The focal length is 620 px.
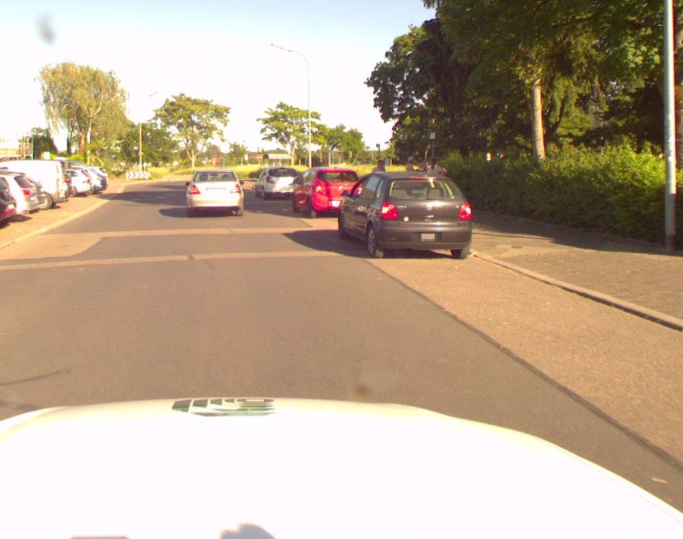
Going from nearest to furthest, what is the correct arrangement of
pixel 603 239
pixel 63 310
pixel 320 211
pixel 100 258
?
1. pixel 63 310
2. pixel 100 258
3. pixel 603 239
4. pixel 320 211

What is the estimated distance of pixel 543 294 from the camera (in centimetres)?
845

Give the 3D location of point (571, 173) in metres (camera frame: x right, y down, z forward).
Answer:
(4.81, -2.15, 14.60)

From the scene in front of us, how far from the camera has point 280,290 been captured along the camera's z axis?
7.84 m

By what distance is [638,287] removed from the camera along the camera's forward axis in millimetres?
8914

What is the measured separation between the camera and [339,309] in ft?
23.1

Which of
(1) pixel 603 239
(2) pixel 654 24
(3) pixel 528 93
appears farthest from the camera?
(3) pixel 528 93

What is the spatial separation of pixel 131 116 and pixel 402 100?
2893 centimetres

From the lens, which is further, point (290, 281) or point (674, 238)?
point (674, 238)

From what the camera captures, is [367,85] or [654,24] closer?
[654,24]

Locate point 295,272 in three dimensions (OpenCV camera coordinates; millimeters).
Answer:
(-721, 34, 9154)

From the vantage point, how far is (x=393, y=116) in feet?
181

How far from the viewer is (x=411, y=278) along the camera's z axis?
9.16m

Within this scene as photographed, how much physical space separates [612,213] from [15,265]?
11.2 m

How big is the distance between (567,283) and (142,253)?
681cm

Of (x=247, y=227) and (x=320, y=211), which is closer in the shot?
(x=247, y=227)

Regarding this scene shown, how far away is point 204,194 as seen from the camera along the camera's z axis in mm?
17007

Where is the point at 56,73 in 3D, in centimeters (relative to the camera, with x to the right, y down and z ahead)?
(-3021, -2013, 5926)

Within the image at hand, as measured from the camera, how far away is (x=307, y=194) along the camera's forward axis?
1841 cm

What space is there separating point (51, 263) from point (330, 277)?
191 inches

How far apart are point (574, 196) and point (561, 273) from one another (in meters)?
4.87

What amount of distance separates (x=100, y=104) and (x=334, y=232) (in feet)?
162

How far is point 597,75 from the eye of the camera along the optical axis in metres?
15.5
